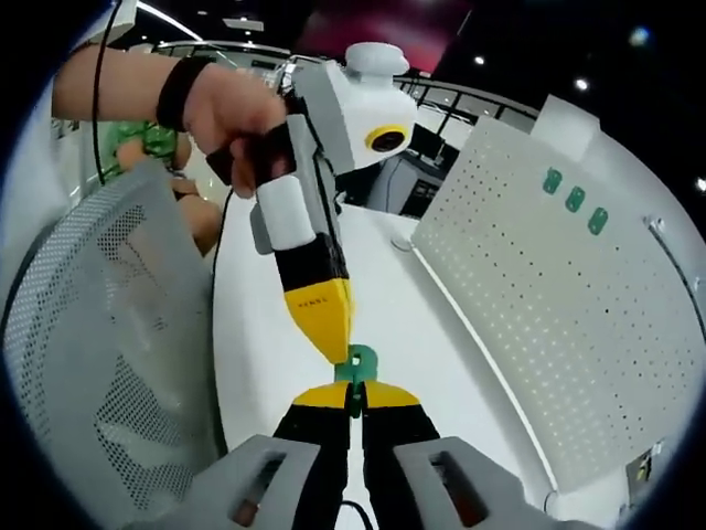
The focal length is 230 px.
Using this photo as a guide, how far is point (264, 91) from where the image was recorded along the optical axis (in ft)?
0.343

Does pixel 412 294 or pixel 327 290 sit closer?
pixel 327 290

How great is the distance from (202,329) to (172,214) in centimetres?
13.3

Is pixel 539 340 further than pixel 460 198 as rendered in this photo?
No

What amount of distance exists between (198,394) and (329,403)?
17.8 centimetres

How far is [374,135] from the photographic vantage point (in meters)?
0.122

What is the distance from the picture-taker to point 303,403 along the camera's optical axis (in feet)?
0.260

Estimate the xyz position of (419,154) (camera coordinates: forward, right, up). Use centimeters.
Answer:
(258.7, 79.3, 150.1)

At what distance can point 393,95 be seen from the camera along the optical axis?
4.18 inches

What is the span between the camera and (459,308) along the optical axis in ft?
1.449

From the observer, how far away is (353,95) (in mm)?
99

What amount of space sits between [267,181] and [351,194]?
8.692 feet

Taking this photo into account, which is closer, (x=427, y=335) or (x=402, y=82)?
(x=427, y=335)

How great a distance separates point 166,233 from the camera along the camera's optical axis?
6.73 inches

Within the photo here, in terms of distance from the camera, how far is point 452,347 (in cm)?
35.8

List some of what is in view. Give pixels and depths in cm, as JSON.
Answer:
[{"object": "white perforated mounting plate", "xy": [552, 321], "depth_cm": 26.8}, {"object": "green hook assembly", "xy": [357, 362], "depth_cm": 12.8}]

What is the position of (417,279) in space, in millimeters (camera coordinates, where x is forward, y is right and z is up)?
(470, 125, -13)

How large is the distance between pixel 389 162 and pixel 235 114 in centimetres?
248.4
